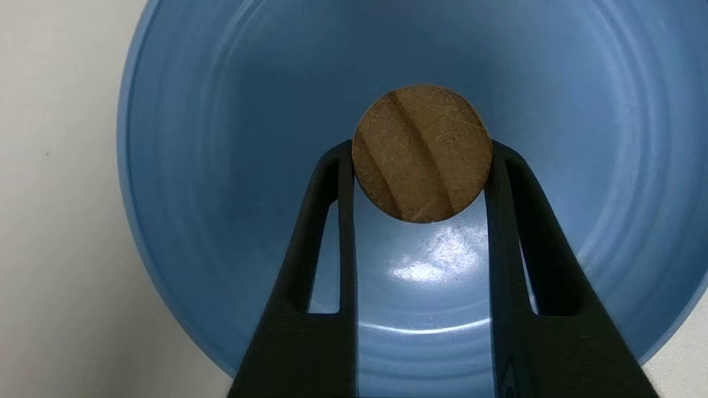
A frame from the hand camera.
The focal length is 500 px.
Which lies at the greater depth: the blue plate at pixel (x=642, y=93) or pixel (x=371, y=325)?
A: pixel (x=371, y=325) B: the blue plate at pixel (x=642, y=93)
A
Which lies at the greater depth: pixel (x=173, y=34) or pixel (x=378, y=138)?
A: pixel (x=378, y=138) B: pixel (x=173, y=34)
B
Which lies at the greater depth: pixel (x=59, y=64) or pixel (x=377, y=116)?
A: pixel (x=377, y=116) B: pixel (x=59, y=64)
B
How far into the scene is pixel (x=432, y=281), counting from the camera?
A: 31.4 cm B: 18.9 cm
B
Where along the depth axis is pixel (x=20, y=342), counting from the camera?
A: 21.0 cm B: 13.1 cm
A
